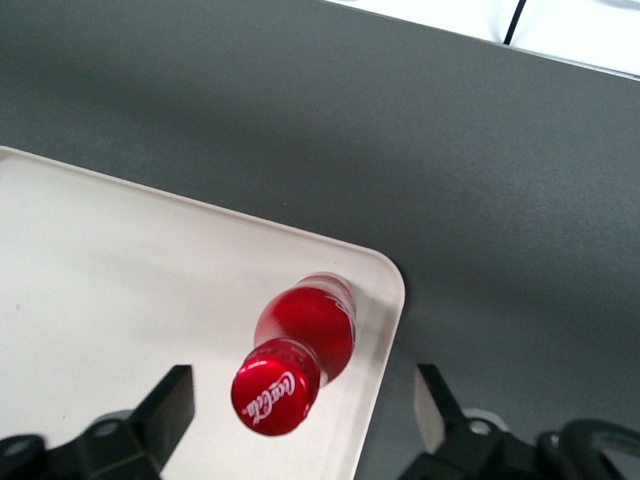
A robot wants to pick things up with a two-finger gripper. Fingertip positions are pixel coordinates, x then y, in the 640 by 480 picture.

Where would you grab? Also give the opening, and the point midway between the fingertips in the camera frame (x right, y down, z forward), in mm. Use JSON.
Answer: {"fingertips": [[230, 339], [339, 397]], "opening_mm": 52, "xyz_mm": [-17, 54, 162]}

